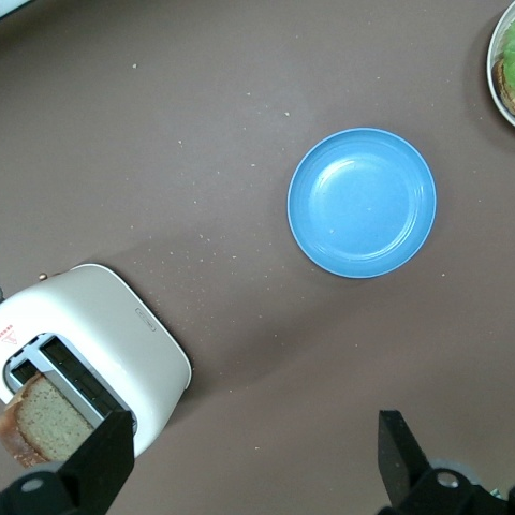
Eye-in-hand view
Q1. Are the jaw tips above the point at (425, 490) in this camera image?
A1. Yes.

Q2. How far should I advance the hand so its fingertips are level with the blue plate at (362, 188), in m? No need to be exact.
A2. Roughly 0.41 m.

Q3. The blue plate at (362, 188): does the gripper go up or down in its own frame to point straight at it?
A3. Shift up.

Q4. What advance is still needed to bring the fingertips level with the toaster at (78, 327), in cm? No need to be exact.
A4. Approx. 27 cm.

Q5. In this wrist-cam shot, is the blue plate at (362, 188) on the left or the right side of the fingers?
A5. It's right for the blue plate at (362, 188).

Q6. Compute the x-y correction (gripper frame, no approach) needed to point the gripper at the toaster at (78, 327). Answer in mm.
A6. It's 206 mm left and 31 mm down in the gripper's frame.

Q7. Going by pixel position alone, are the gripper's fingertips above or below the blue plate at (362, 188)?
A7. In the frame, the gripper's fingertips are below the blue plate at (362, 188).

